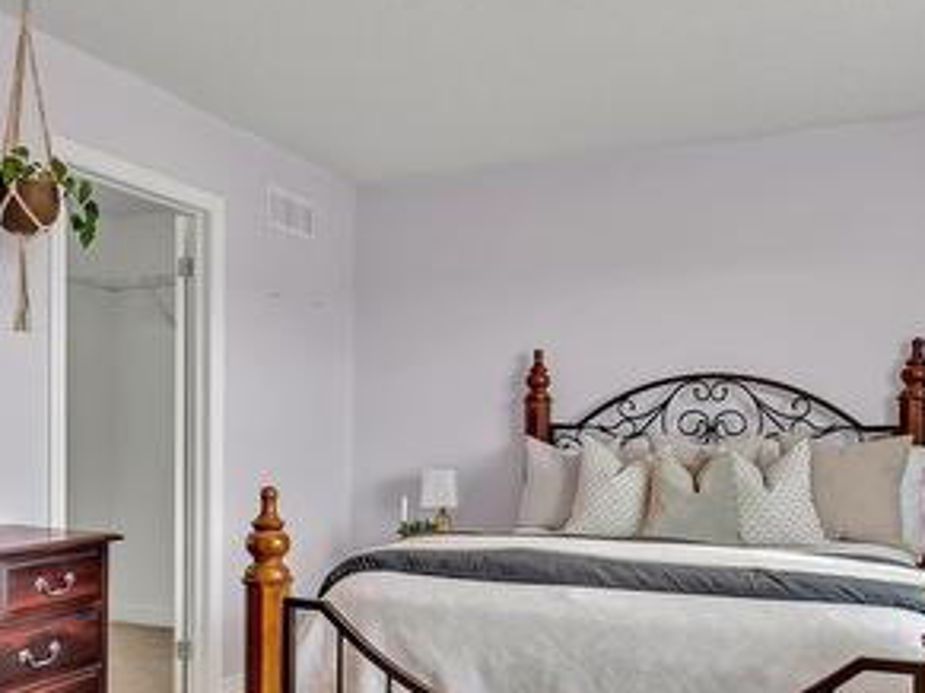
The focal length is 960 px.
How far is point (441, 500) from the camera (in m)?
4.516
